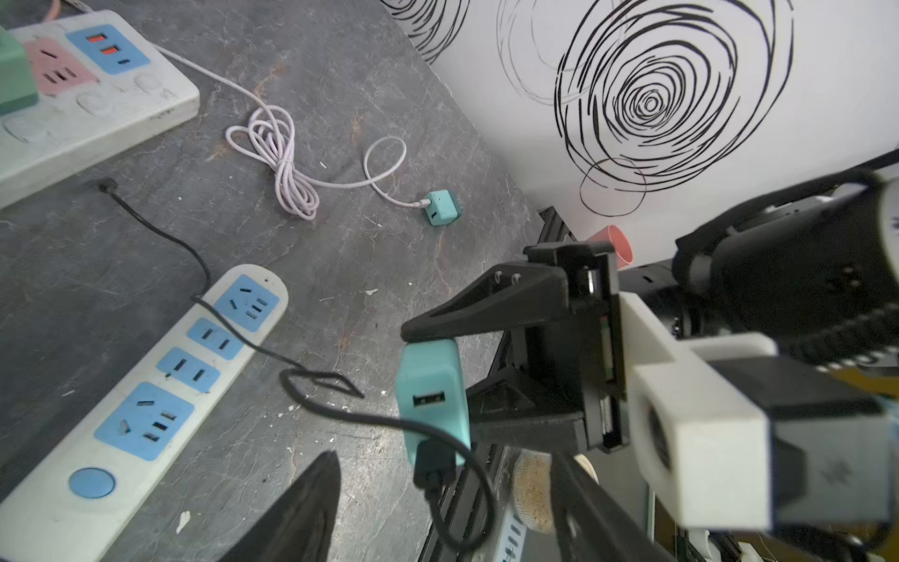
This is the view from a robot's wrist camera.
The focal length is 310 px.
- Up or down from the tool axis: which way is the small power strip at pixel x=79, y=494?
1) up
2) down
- 2
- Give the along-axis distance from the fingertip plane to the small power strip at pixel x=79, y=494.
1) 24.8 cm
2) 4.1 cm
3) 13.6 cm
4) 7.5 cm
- 2
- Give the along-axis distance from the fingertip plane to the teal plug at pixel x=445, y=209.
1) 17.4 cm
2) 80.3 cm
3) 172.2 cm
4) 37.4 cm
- 4
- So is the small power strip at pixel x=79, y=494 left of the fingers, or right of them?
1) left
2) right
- 1
